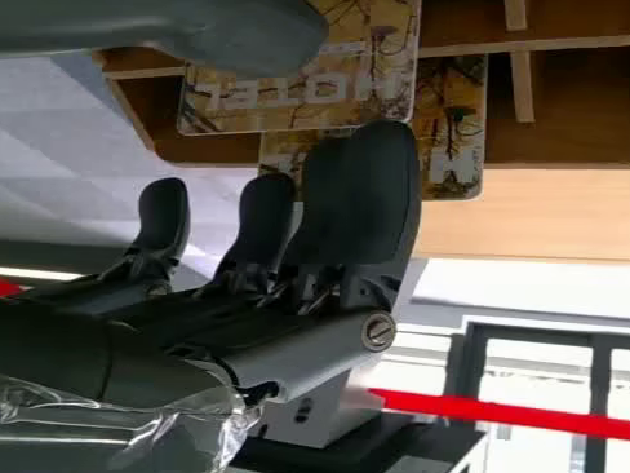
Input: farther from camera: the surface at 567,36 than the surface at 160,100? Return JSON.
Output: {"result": false}
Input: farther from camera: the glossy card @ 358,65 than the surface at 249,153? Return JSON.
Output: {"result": false}
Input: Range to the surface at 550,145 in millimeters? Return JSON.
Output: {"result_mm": 141}
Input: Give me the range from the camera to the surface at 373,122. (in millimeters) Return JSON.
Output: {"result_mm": 127}
